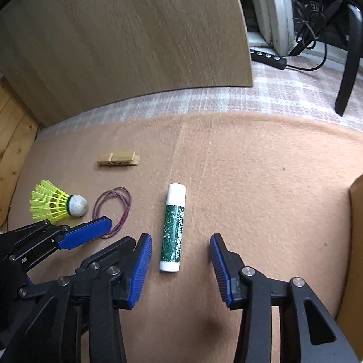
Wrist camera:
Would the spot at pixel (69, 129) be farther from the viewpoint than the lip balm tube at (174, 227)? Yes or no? yes
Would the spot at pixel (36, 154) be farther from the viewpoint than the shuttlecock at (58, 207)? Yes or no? yes
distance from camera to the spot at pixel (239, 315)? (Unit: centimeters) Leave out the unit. 9.6
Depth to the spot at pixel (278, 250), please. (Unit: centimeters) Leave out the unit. 10.6
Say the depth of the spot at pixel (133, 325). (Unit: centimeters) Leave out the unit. 11.6
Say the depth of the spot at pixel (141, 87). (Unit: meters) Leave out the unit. 0.227
